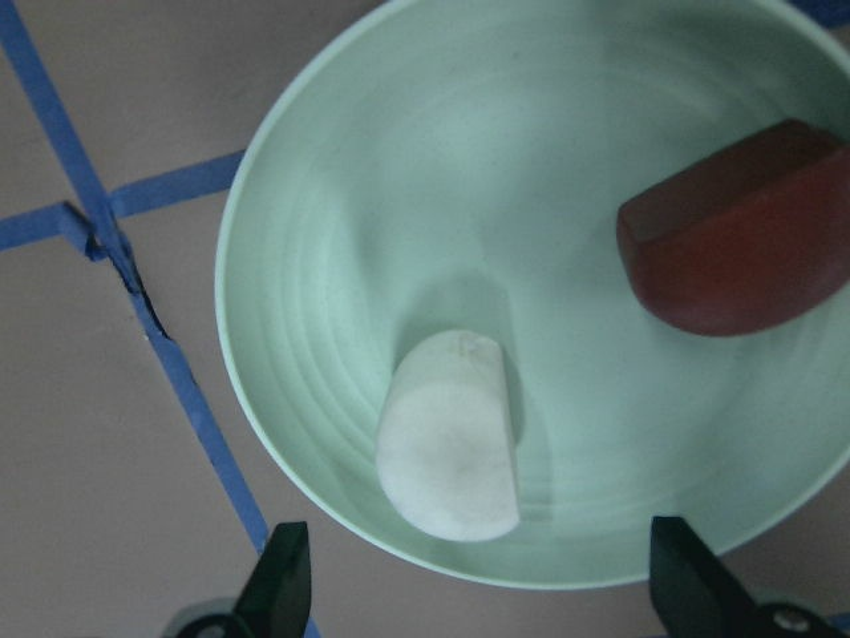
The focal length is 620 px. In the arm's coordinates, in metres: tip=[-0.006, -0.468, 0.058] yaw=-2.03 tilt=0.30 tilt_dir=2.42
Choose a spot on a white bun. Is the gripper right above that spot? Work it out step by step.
White bun: pixel (449, 436)
Spot straight below the gripper: (477, 483)
Error right in the image: about -0.009 m
Error up in the image: about 0.016 m
Image right, in the arm's axes = (cos(yaw), sin(yaw)) = (cos(-2.03), sin(-2.03)) = (-0.443, -0.896)
Image up, in the arm's axes = (-sin(yaw), cos(yaw)) = (0.896, -0.443)
Move = error right * image right + error up * image up = -0.009 * (-0.443, -0.896) + 0.016 * (0.896, -0.443) = (0.018, 0.001) m
Target = tip + move = (-0.006, -0.468) + (0.018, 0.001) = (0.012, -0.467) m
Distance to move = sqrt(0.018^2 + 0.001^2) = 0.018 m
Lined up (within 0.02 m)? 0.018 < 0.02, so yes
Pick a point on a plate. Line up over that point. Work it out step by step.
Plate: pixel (400, 160)
Spot straight below the gripper: (477, 483)
Error right in the image: about -0.024 m
Error up in the image: about 0.090 m
Image right, in the arm's axes = (cos(yaw), sin(yaw)) = (cos(-2.03), sin(-2.03)) = (-0.443, -0.896)
Image up, in the arm's axes = (-sin(yaw), cos(yaw)) = (0.896, -0.443)
Move = error right * image right + error up * image up = -0.024 * (-0.443, -0.896) + 0.090 * (0.896, -0.443) = (0.091, -0.018) m
Target = tip + move = (-0.006, -0.468) + (0.091, -0.018) = (0.085, -0.486) m
Distance to move = sqrt(0.091^2 + (-0.018)^2) = 0.093 m
Lined up to begin with (within 0.02 m)? 0.093 >= 0.02, so no
